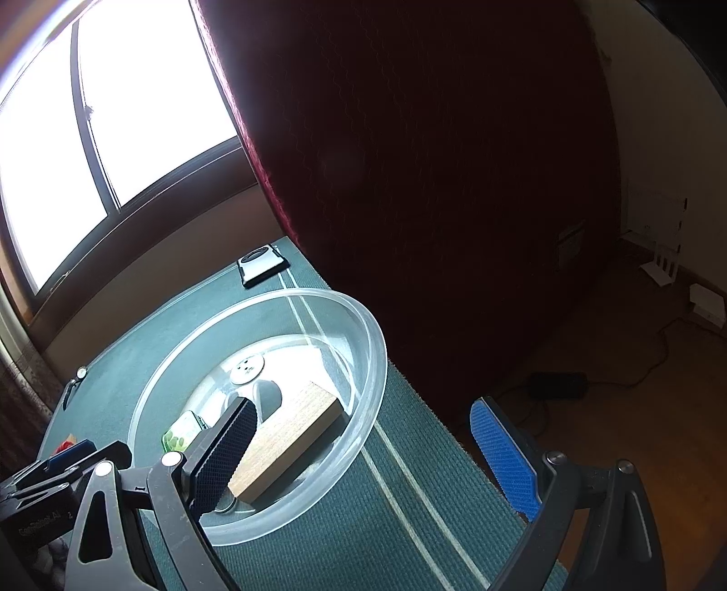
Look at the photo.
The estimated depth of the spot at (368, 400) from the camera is 14 cm.
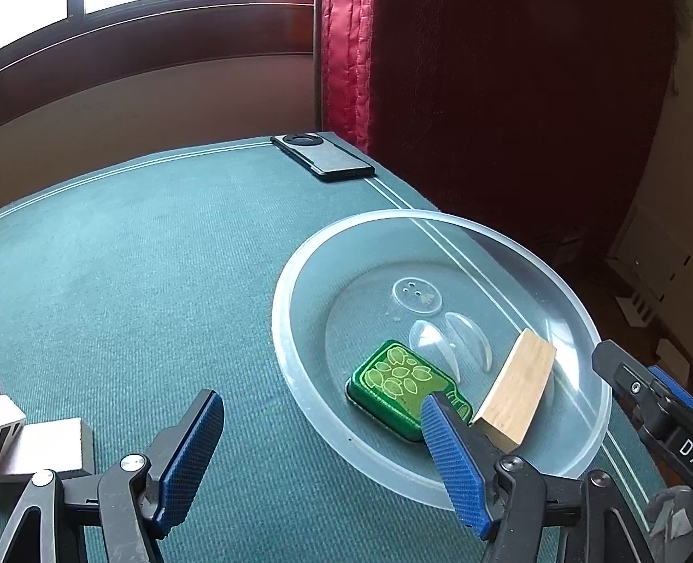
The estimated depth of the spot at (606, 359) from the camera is 13 cm.
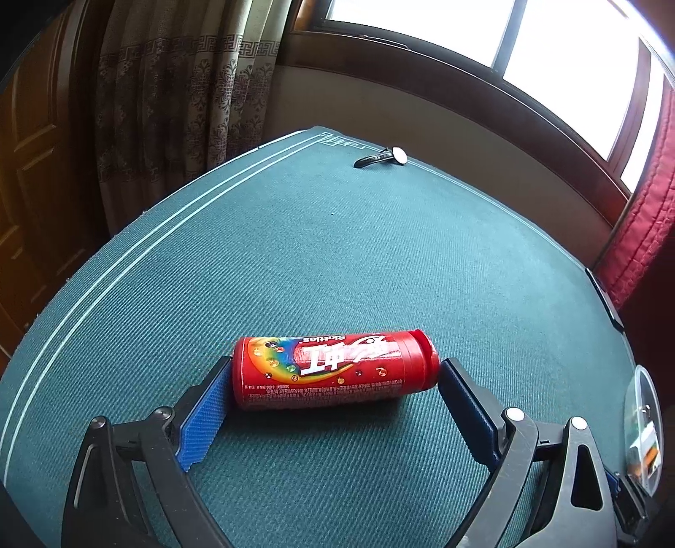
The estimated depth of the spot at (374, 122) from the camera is 54 cm.
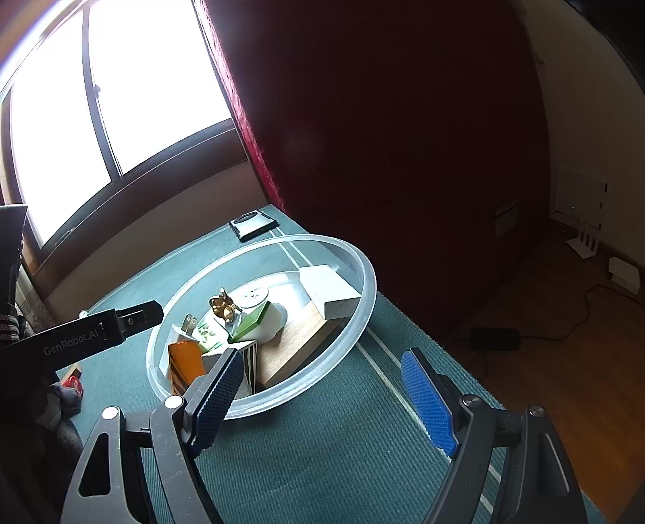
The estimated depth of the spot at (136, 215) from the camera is 58 cm.
